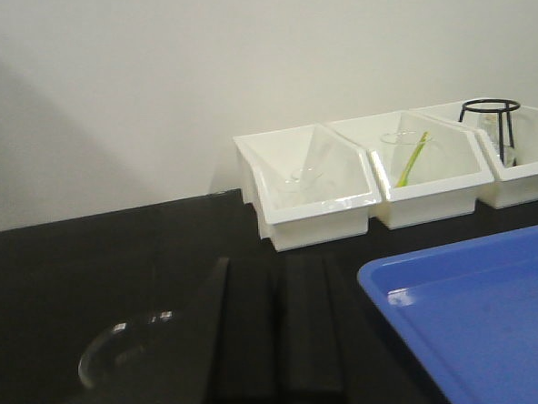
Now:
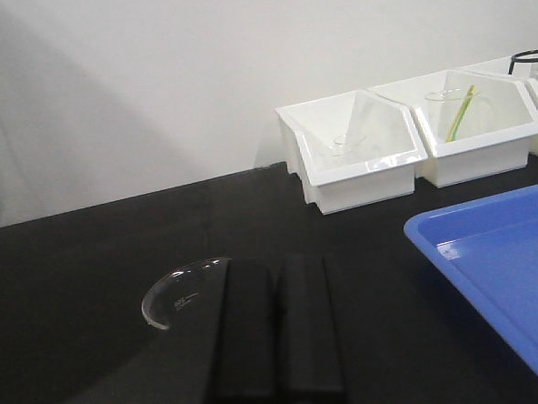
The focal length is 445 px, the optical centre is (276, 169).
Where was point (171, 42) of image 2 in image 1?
[129, 61]
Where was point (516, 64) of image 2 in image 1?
[466, 112]
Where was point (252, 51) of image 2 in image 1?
[213, 77]
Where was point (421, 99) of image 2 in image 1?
[376, 140]
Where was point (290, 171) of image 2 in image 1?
[245, 201]
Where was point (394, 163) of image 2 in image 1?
[350, 205]
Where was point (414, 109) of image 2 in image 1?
[370, 152]
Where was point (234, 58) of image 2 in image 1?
[195, 83]
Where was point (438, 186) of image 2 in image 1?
[390, 227]
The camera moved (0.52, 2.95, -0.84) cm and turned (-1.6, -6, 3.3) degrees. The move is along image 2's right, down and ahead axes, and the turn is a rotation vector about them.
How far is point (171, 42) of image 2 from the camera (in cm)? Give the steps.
Match in image 1: (129, 61)
Lens distortion: small
Corrected for the turn = (129, 61) rotated by (1.6, 6, -3.3) degrees = (172, 58)
Shift in y = 58 - 42 = 16 px
Pixels from centre = 58 - 169 = -111 px
Depth = (focal length * move down - pixels from centre * move ahead) / shift = (445 * 2.95 - (-111) * (-0.84)) / 16 = (1312.75 - 93.24) / 16 = 1219.51 / 16 = 76.2 cm
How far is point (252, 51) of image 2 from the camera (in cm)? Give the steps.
Match in image 1: (213, 77)
Lens distortion: small
Corrected for the turn = (213, 77) rotated by (1.6, 6, -3.3) degrees = (254, 67)
Shift in y = 67 - 51 = 16 px
Pixels from centre = 67 - 169 = -102 px
Depth = (focal length * move down - pixels from centre * move ahead) / shift = (445 * 2.95 - (-102) * (-0.84)) / 16 = (1312.75 - 85.68) / 16 = 1227.07 / 16 = 76.7 cm
